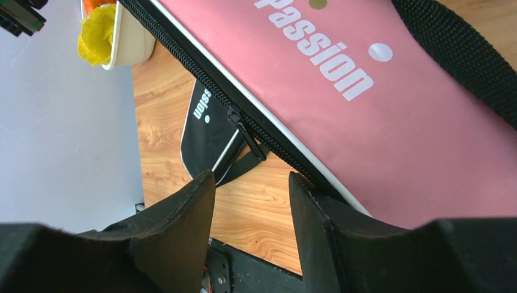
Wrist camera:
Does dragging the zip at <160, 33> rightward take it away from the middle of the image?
no
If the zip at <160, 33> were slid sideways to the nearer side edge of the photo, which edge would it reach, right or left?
left
